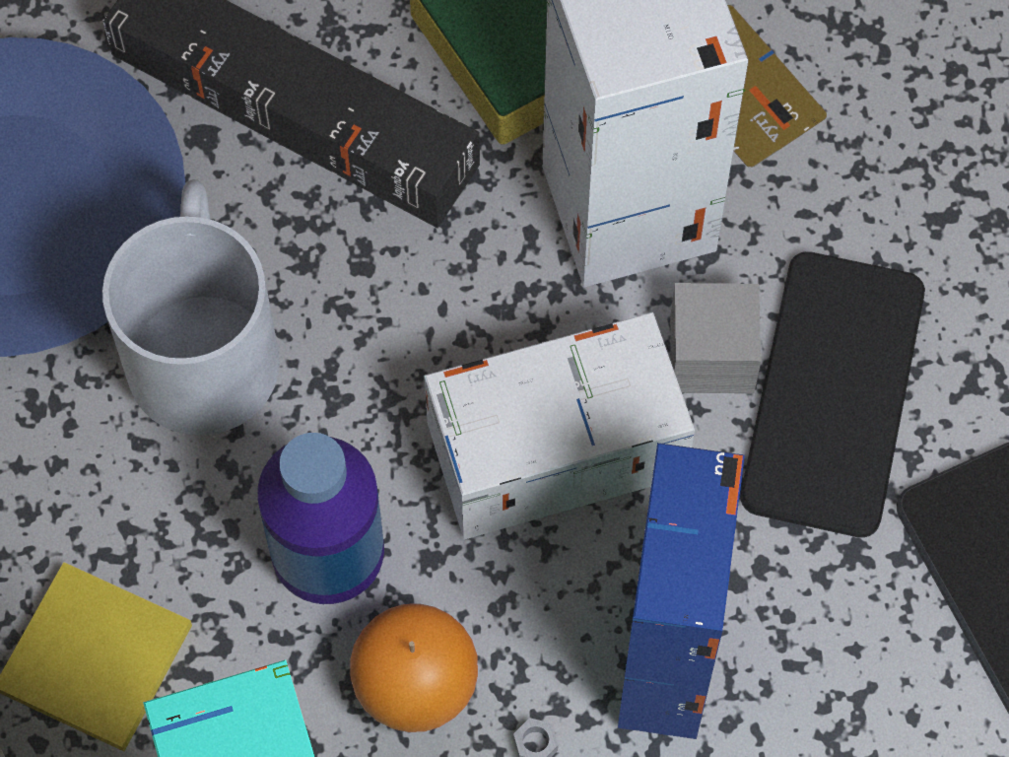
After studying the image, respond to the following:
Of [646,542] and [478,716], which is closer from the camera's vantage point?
[646,542]

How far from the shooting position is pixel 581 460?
52.16 inches

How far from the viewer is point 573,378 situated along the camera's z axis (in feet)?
4.400

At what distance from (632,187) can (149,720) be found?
1.396ft

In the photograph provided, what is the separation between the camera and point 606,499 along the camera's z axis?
4.543 feet

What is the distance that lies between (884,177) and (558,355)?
227 millimetres

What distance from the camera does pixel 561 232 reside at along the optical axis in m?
1.444

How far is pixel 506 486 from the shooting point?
1.325 m

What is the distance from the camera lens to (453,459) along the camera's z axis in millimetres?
1325

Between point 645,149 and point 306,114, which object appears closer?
point 645,149

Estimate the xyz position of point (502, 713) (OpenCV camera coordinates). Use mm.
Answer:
(-1, 163, 1342)

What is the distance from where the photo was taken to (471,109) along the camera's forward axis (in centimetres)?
147.2

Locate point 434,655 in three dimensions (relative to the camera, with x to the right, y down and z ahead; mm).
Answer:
(-33, 130, 1296)

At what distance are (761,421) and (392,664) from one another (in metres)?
0.236

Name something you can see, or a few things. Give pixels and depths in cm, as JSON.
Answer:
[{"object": "box", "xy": [301, 99], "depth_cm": 143.1}]

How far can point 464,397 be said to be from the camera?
1337 mm

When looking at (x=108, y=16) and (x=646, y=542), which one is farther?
(x=108, y=16)

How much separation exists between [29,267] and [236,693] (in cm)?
45.7
